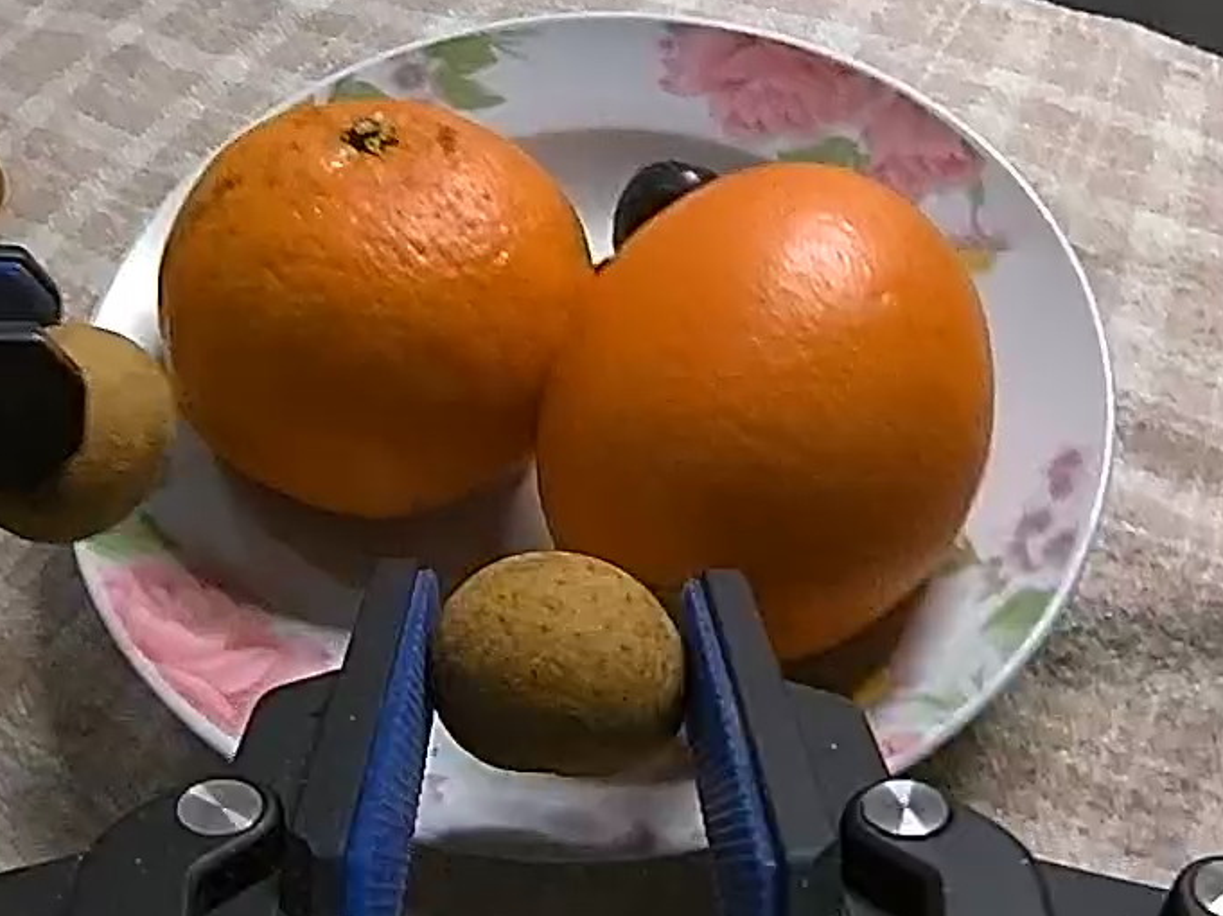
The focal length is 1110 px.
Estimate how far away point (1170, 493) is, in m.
0.185
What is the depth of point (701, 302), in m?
0.140
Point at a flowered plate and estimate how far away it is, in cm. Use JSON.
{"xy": [232, 591], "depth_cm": 16.7}
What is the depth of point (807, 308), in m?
0.136
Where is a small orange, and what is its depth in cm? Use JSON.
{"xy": [372, 275], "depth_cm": 15.6}
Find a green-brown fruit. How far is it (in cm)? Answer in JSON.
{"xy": [561, 672], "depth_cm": 10.4}
